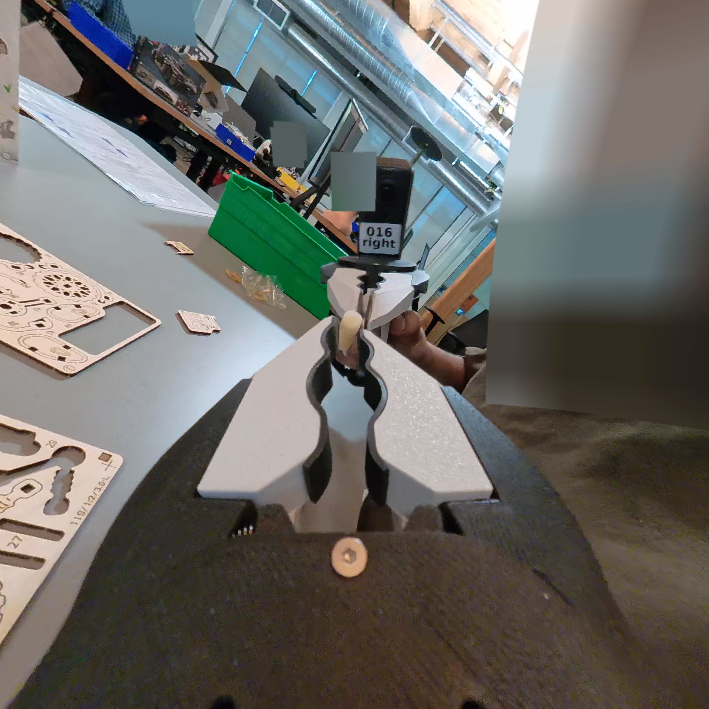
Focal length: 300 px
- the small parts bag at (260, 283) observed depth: 43.1cm.
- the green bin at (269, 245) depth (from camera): 48.1cm.
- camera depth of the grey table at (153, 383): 19.7cm.
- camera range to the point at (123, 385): 18.2cm.
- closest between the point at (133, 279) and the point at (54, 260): The point at (54, 260).
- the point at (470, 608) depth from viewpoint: 4.5cm.
